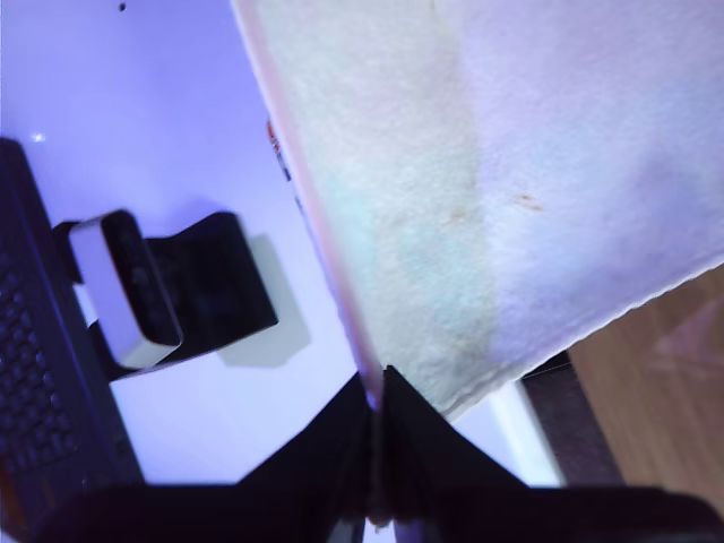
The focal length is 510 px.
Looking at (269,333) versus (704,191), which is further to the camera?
(269,333)

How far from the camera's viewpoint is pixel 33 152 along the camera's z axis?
1.381 feet

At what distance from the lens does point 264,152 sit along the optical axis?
1.104 feet

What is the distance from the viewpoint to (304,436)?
93mm

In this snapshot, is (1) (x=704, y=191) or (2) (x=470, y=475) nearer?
(2) (x=470, y=475)

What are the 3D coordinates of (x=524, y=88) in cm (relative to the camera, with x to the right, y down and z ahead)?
(6.0, -7.2, 19.9)

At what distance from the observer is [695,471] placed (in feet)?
0.818

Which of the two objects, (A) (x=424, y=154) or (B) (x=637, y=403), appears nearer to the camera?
(A) (x=424, y=154)

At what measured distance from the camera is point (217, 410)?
374 millimetres

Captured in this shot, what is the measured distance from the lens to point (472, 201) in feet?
0.644

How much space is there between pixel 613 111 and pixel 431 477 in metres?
0.173

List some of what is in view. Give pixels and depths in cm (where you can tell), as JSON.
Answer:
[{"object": "keyboard", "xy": [45, 396]}, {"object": "tea towel", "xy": [543, 170], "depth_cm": 19.9}]

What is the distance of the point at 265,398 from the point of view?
0.357 meters

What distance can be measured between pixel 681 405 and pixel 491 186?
0.499 feet

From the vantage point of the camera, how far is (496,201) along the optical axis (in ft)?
0.647

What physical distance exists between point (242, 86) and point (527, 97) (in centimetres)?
20.8

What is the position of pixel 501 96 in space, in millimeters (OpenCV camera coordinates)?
(51, -69, 200)

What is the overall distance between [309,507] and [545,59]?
192 mm
